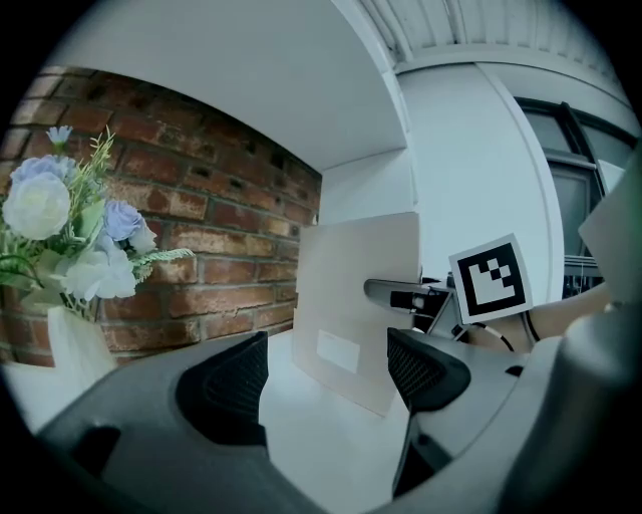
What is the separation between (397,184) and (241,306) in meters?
0.421

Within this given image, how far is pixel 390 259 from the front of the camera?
193 mm

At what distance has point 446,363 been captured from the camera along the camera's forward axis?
0.038m

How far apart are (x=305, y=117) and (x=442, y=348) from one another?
1.127ft

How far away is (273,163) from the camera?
0.348 metres

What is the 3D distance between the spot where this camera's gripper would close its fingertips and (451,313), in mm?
108

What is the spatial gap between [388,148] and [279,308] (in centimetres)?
47.2

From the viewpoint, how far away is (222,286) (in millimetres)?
272

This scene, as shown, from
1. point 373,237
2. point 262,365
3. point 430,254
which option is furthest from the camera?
point 430,254

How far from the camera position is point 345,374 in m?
0.225

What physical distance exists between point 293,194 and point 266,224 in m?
0.128

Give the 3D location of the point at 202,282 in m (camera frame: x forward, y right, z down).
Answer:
(0.240, -0.232, 0.048)

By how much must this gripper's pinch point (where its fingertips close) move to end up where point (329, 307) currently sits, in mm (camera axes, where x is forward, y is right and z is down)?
(150, 0, 35)

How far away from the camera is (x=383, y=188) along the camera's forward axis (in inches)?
11.35

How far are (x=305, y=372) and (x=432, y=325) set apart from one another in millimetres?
292

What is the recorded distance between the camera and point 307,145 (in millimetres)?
289

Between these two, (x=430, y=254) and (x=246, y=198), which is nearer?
(x=246, y=198)

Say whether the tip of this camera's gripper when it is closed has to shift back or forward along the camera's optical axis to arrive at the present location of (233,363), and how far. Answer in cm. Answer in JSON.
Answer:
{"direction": "back", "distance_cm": 6.0}

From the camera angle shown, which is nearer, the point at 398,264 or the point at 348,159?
the point at 398,264

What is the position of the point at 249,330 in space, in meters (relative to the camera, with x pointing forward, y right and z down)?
(0.319, -0.179, 0.174)

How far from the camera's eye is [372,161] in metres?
0.305

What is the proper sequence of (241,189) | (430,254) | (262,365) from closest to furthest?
(262,365)
(241,189)
(430,254)

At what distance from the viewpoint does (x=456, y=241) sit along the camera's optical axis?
1.454 feet

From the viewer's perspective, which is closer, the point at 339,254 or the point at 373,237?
the point at 373,237

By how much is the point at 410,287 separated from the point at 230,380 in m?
0.172

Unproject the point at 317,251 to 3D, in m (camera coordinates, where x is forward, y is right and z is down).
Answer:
(0.287, -0.014, -0.011)

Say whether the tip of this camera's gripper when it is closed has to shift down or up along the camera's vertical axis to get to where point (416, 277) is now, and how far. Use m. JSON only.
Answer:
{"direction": "up", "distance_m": 0.029}
